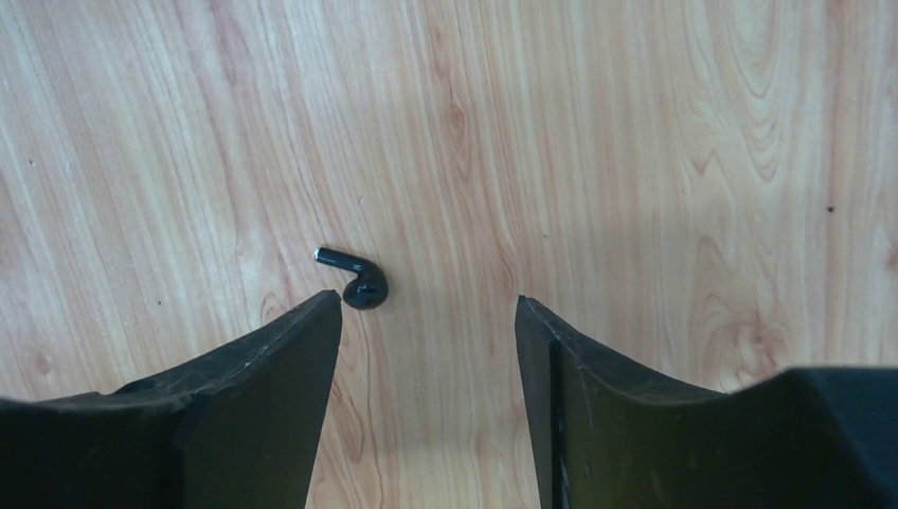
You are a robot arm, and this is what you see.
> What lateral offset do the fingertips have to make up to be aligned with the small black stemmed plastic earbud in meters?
0.025 m to the left
